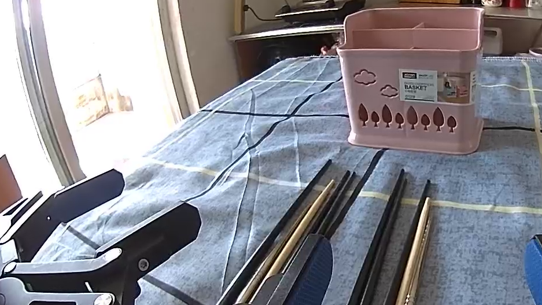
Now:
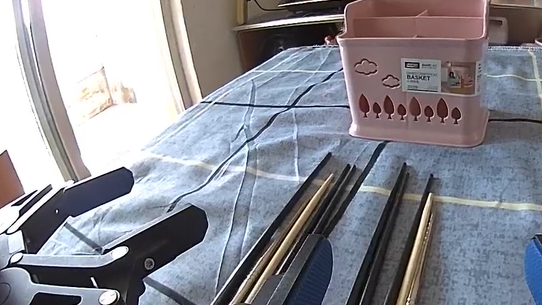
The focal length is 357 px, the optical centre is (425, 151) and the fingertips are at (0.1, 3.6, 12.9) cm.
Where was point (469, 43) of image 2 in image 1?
[464, 54]
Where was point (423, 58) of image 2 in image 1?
[420, 68]
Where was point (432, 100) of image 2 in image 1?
[428, 110]
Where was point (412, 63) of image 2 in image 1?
[409, 74]
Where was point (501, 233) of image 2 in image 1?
[495, 235]
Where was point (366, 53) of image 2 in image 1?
[365, 64]
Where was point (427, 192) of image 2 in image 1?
[424, 197]
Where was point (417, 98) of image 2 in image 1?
[414, 107]
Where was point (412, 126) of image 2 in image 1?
[409, 134]
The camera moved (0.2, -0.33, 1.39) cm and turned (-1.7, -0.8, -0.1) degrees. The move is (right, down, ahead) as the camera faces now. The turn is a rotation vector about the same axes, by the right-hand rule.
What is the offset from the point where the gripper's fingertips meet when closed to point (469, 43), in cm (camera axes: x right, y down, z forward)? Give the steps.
Match in image 1: (464, 54)
Lens distortion: small
With the camera's turn undone = (464, 54) rotated by (1.7, 0.8, 0.1) degrees = (470, 42)
Shift in x = 470 - 469 = 1 px, too small to triangulate
Depth ~ 30.8 cm
Right of the camera ~ 3.9 cm
Down from the camera ~ -9.7 cm
From the fingertips = (right, down, depth) - fingertips = (3.9, -9.7, 30.8) - (0.1, 3.6, 12.9) = (3.8, -13.3, 17.9) cm
Between the fingers? no
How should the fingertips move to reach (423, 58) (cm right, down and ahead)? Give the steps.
Match in image 1: (420, 68)
Lens distortion: small
With the camera's turn undone = (420, 68) rotated by (1.7, 0.8, 0.1) degrees = (425, 57)
Shift in x = 425 - 423 = 2 px, too small to triangulate
Depth ~ 32.6 cm
Right of the camera ~ -0.2 cm
Down from the camera ~ -8.7 cm
From the fingertips = (right, down, depth) - fingertips = (-0.2, -8.7, 32.6) - (0.1, 3.6, 12.9) = (-0.3, -12.3, 19.7) cm
Between the fingers? no
